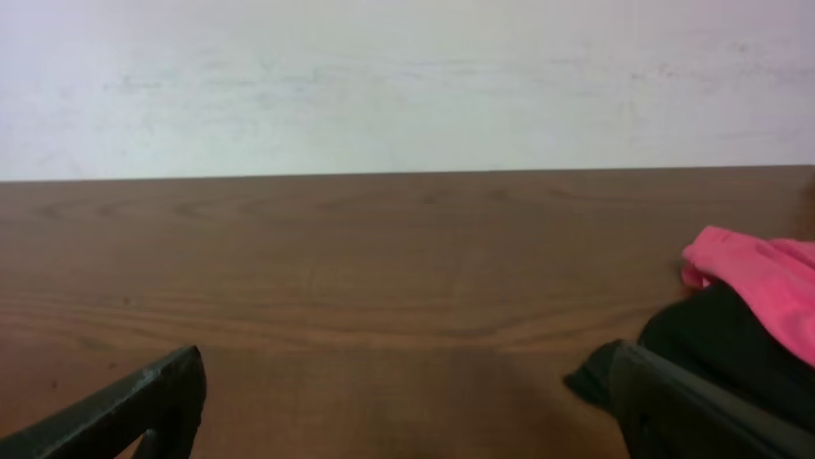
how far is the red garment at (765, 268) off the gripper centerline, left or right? 0.278 meters right
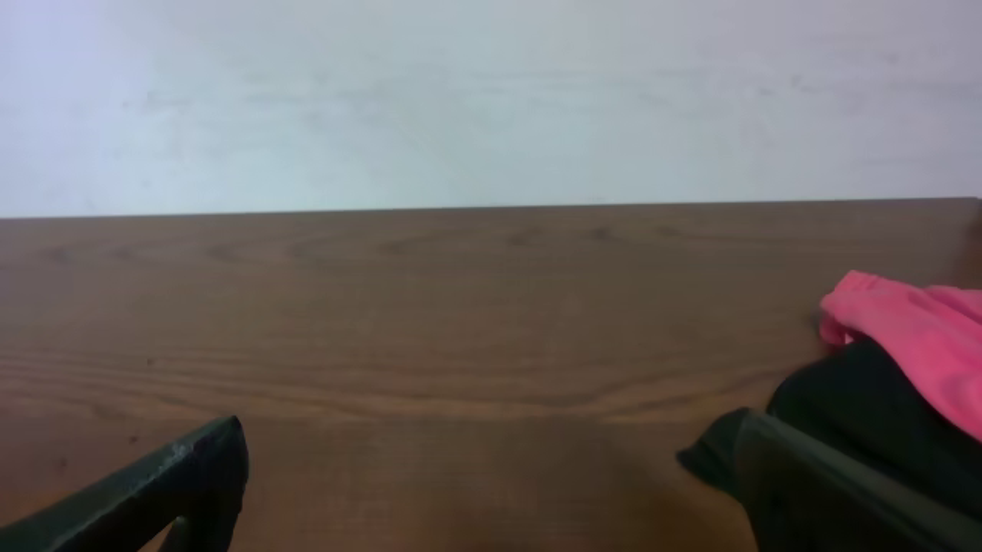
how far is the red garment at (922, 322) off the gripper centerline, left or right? 0.278 meters right
